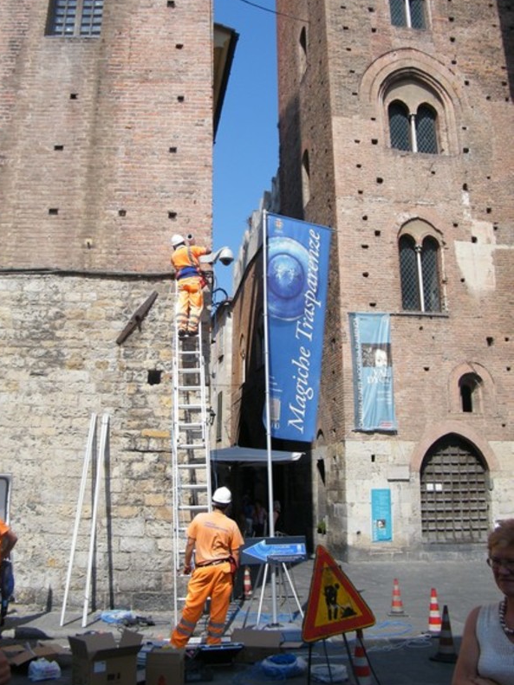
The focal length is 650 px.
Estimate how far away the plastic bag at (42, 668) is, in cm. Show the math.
Endpoints: (27, 670), (61, 670)
Actual span ≈ 28.1 cm
Span in pixels = 61 - 27 = 34 px
Depth = focal length · actual span / span in pixels = 650 · 28.1 / 34 = 537.2 cm
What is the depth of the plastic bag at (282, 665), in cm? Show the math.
Endpoints: (259, 668), (305, 664)
Actual span ≈ 39.7 cm
Span in pixels = √((305 - 259)² + (668 - 664)²) = 46 px
Depth = focal length · actual span / span in pixels = 650 · 39.7 / 46 = 561.0 cm
